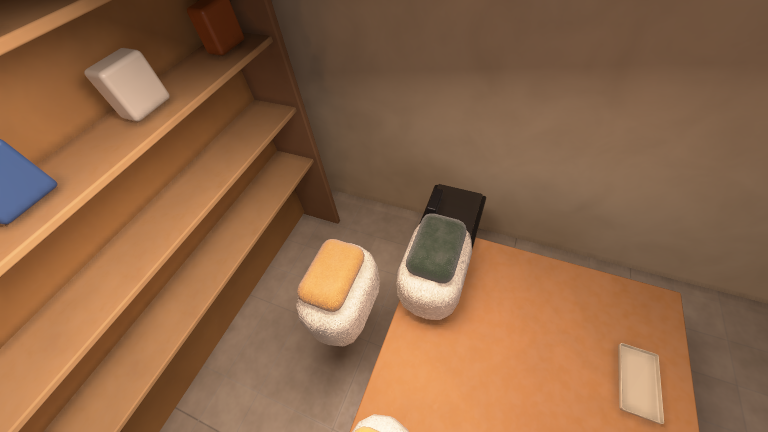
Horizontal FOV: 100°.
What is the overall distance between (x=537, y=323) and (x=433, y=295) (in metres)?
0.652

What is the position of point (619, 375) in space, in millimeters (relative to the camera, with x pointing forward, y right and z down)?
(1508, 1094, 741)

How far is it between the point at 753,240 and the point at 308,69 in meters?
3.146

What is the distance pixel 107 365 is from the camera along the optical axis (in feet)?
5.494

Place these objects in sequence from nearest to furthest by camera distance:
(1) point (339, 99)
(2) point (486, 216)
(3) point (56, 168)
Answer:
(3) point (56, 168), (1) point (339, 99), (2) point (486, 216)

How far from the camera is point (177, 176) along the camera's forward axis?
1814mm

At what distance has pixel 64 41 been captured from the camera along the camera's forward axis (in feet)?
4.052

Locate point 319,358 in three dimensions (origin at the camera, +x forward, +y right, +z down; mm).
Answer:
(2434, -483, 1068)

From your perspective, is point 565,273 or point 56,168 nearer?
point 56,168

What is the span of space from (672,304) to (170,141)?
2.782 meters

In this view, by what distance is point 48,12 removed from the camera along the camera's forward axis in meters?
0.952

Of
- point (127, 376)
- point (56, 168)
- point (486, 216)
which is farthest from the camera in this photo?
point (486, 216)

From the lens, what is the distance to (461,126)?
7.293ft

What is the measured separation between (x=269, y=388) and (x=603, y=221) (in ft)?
8.944

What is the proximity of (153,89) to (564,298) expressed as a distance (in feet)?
7.282

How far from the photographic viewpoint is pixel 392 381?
1.579 metres

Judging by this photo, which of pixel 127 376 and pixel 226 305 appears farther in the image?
pixel 226 305

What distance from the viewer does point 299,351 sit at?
8.121 feet

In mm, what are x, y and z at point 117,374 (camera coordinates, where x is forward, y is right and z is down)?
(1644, -1349, 802)

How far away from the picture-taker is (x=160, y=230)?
1590 mm

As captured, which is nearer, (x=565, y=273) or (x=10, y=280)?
(x=10, y=280)

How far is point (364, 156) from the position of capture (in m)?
2.838

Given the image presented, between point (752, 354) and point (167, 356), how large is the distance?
370.2 centimetres
